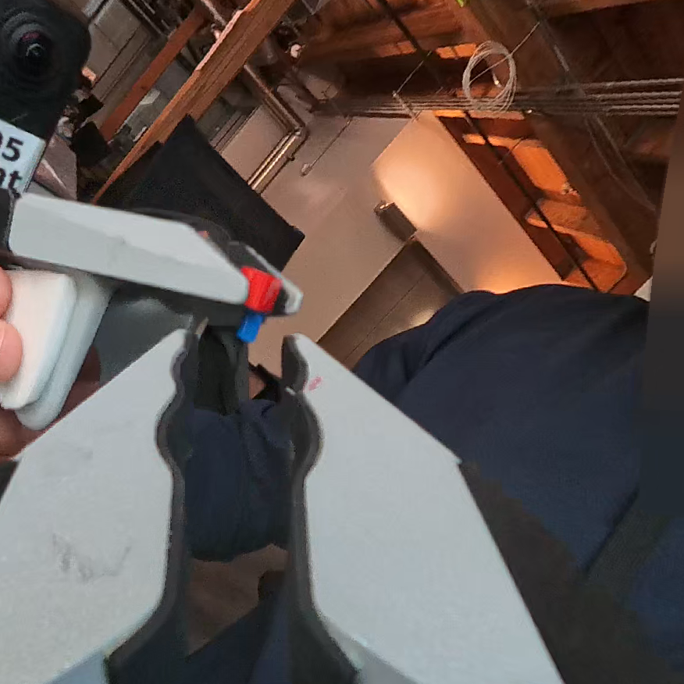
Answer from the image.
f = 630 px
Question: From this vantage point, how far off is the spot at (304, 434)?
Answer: Its depth is about 10.4 cm.

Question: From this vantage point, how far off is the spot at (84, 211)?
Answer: Its depth is about 14.8 cm.

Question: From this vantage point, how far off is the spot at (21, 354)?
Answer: Its depth is about 15.2 cm.

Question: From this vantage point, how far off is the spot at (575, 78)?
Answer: Its depth is about 454.0 cm.

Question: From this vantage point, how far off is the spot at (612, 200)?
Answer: Its depth is about 525.5 cm.

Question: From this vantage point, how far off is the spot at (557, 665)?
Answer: Its depth is about 6.8 cm.

